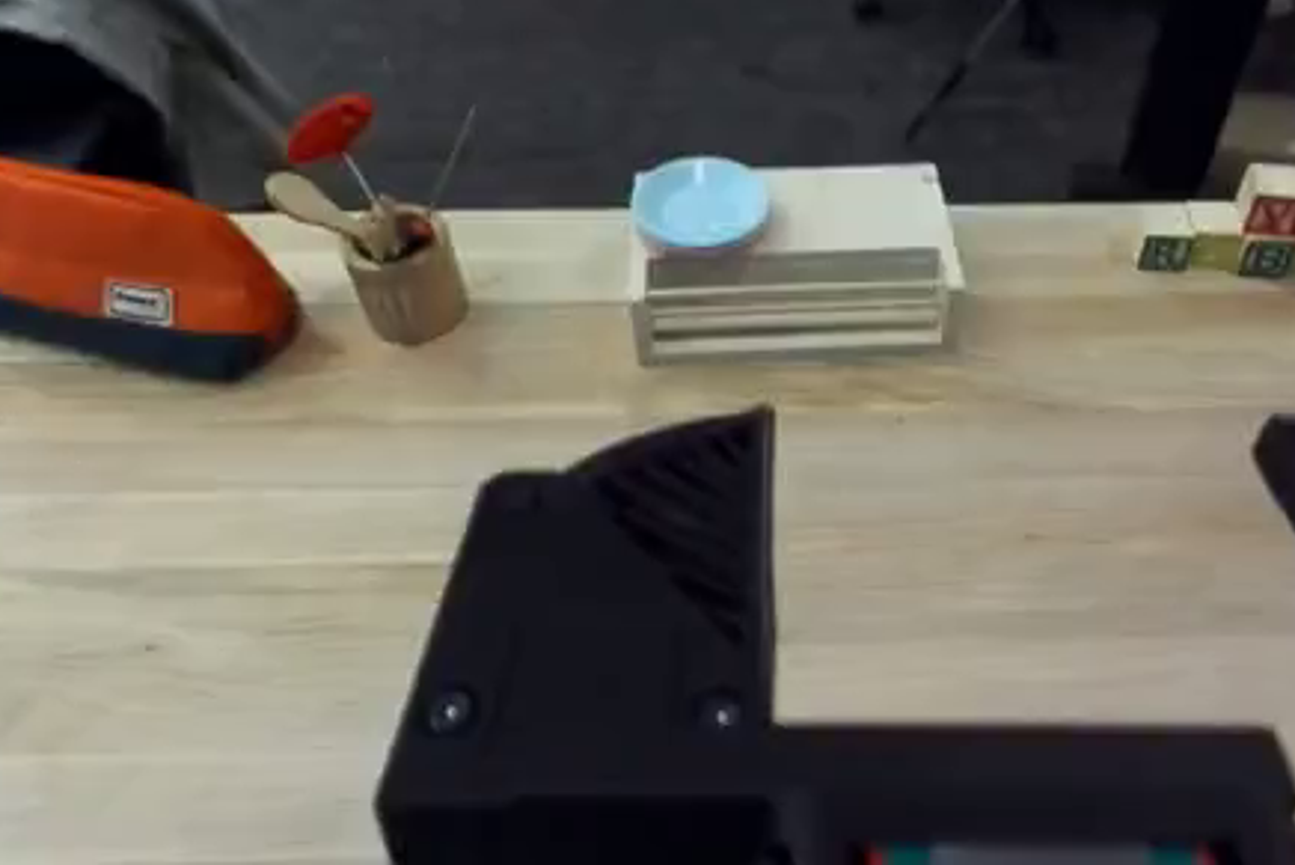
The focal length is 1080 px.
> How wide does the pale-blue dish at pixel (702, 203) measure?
7.9 cm
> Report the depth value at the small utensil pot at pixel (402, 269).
60.2 cm
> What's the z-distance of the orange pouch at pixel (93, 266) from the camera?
59.5 cm
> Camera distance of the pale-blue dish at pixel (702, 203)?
62.4 cm
